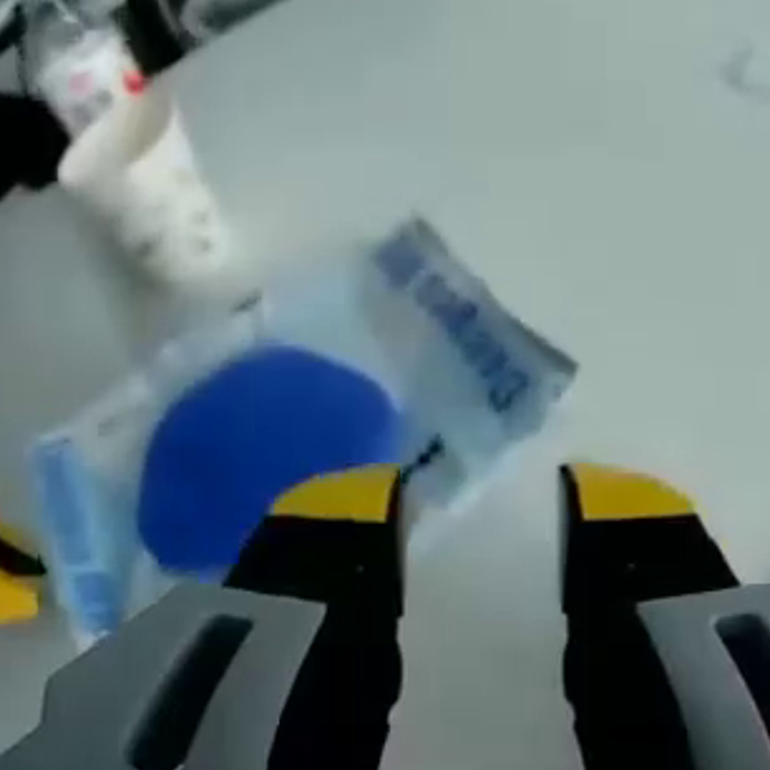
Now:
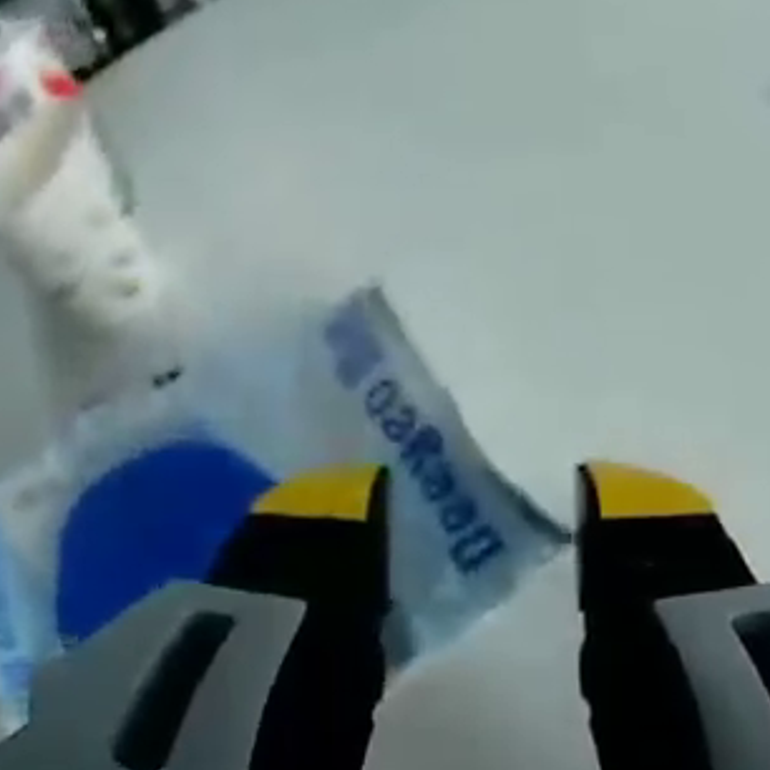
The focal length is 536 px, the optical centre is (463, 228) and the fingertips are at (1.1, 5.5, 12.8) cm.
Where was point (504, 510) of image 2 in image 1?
[532, 355]
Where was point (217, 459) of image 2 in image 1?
[297, 360]
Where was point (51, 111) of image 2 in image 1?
[132, 103]
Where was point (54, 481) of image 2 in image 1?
[138, 403]
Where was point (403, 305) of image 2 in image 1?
[443, 231]
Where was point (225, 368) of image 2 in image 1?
[297, 290]
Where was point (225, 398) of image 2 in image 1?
[298, 312]
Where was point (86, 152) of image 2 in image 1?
[174, 125]
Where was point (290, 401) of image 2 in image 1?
[353, 310]
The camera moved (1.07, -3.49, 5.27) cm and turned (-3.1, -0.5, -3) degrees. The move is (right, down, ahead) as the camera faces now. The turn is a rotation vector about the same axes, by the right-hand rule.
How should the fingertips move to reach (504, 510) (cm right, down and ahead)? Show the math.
Same point in image 1: (532, 355)
Lens distortion: too large to triangulate
Depth by eye ≈ 11.1 cm
Right of the camera ≈ 0.9 cm
Down from the camera ≈ 6.5 cm
From the fingertips = (right, down, depth) - fingertips = (0.9, 6.5, 11.1) - (1.1, 5.5, 12.8) = (-0.2, 1.0, -1.7) cm
Between the fingers? yes
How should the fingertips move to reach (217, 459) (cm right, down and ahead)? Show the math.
Same point in image 1: (297, 360)
Lens distortion: too large to triangulate
Depth by eye ≈ 13.8 cm
Right of the camera ≈ -7.4 cm
Down from the camera ≈ 6.9 cm
From the fingertips = (right, down, depth) - fingertips = (-7.4, 6.9, 13.8) - (1.1, 5.5, 12.8) = (-8.5, 1.4, 1.0) cm
Between the fingers? no
